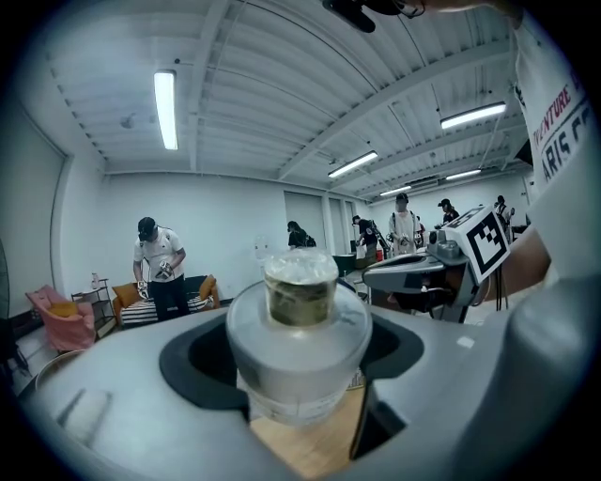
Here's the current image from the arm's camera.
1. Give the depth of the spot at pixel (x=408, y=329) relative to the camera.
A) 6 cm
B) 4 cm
A) 6 cm
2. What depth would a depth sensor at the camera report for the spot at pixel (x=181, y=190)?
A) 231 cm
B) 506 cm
A) 231 cm
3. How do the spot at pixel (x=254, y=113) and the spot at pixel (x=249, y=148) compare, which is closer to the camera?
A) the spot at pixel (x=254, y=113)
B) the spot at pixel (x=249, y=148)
A) the spot at pixel (x=254, y=113)
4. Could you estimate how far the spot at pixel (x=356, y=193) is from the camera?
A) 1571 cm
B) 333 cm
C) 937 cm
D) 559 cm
D) 559 cm
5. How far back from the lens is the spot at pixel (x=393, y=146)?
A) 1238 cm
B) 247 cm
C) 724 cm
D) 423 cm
B) 247 cm
